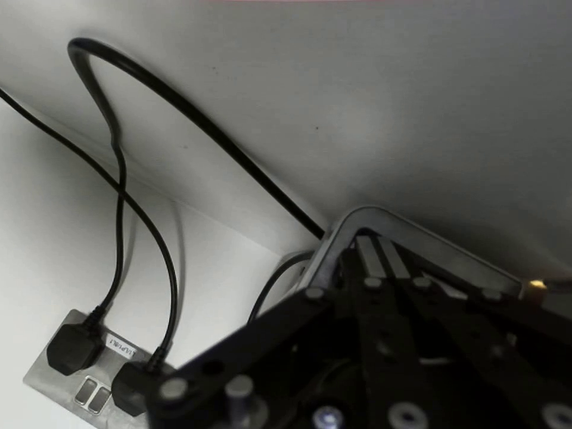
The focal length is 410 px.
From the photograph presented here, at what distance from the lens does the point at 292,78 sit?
0.149 m

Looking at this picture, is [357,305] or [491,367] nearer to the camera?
[491,367]

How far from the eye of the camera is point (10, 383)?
0.439 metres

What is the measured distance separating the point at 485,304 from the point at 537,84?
0.060 metres

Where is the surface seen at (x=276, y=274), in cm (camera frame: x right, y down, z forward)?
(-1.0, 6.4, 43.7)

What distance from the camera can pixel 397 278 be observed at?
0.441ft

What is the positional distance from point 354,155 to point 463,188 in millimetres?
46

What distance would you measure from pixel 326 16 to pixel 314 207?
0.157 meters

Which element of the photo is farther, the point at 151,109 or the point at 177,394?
the point at 151,109

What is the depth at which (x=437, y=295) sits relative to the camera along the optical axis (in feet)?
0.403

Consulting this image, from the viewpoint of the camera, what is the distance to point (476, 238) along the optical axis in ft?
0.608

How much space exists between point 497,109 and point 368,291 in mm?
63

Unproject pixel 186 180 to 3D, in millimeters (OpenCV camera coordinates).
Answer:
(-91, -32, 377)

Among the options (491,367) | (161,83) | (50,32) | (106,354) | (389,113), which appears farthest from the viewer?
(106,354)

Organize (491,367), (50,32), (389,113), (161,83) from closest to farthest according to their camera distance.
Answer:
(491,367) < (389,113) < (161,83) < (50,32)

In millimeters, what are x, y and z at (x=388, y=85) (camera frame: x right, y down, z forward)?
(32, -40, 126)

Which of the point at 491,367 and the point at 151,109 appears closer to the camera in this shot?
the point at 491,367

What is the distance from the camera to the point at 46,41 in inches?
9.74

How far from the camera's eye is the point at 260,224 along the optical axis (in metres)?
0.387

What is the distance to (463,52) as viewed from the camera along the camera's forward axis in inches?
3.98

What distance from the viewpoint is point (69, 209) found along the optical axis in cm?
48.4

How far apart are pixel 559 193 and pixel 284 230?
9.76 inches

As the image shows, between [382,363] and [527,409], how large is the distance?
0.026 metres
